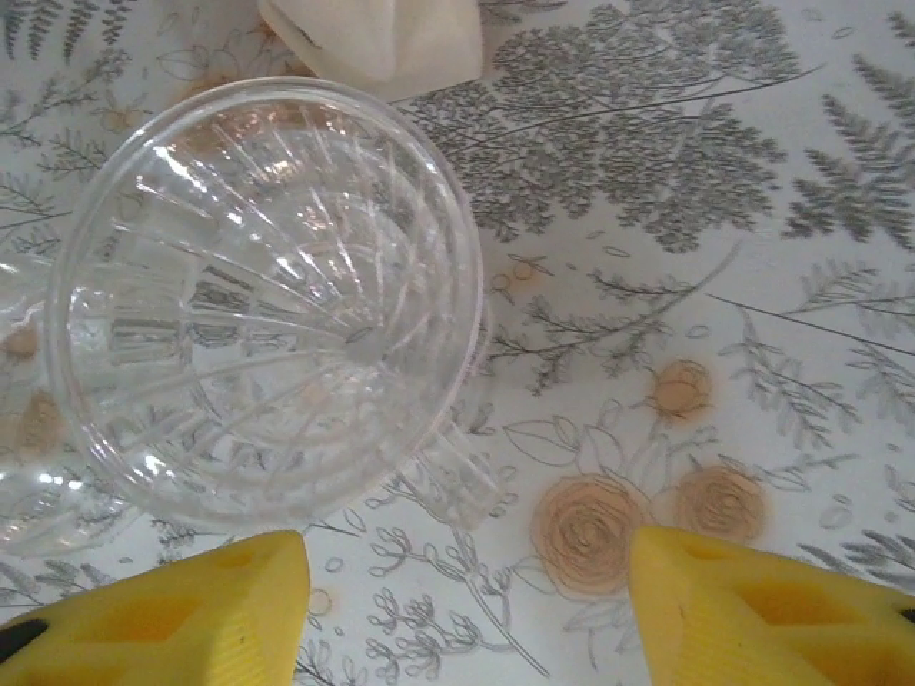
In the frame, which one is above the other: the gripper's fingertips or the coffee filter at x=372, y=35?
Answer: The coffee filter at x=372, y=35.
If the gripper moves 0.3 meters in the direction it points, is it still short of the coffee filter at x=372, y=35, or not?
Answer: No.
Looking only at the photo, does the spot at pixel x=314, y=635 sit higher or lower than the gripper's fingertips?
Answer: Lower.
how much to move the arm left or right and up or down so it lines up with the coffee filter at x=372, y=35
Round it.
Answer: Left by 0.03 meters, up by 0.09 meters.
